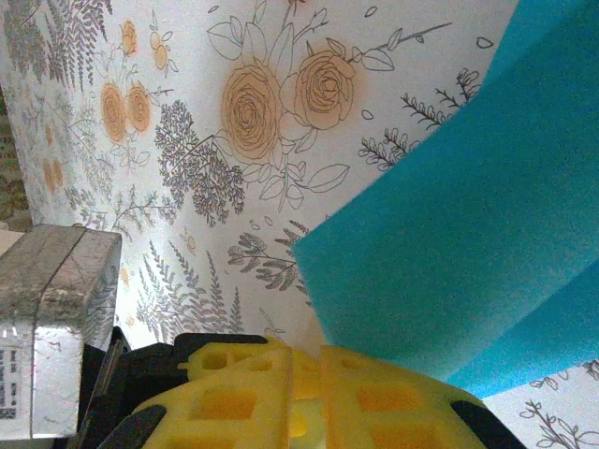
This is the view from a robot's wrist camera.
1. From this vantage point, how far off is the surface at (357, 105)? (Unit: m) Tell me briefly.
The range from the camera to the surface at (357, 105) is 0.119 m.
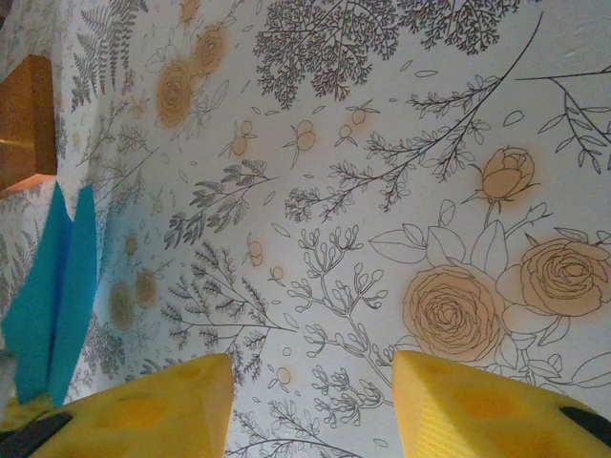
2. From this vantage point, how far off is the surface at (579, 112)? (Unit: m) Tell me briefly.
The range from the camera to the surface at (579, 112) is 0.120 m.
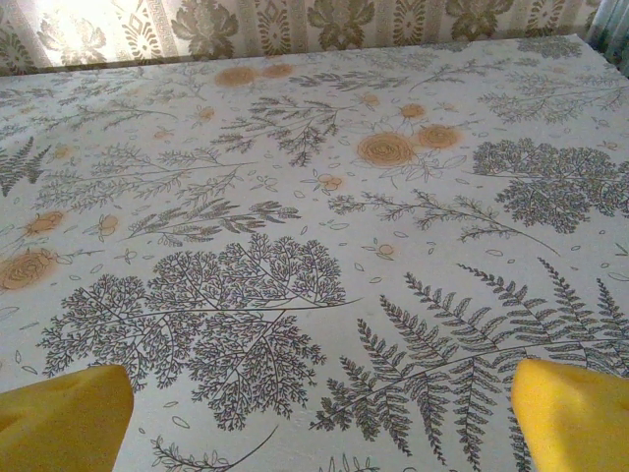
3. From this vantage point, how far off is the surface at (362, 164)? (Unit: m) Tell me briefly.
The range from the camera to the surface at (362, 164) is 0.269 m.
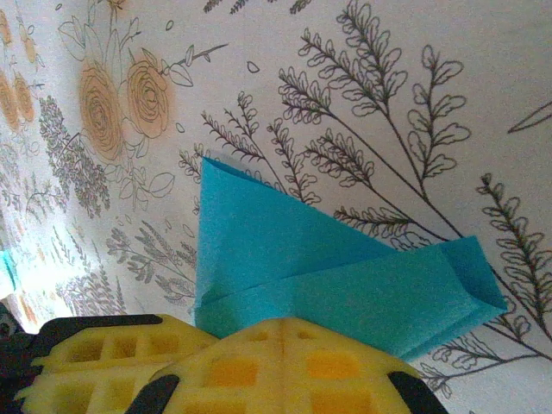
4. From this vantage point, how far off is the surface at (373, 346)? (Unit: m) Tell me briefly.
The range from the camera to the surface at (373, 346) is 0.074 m.
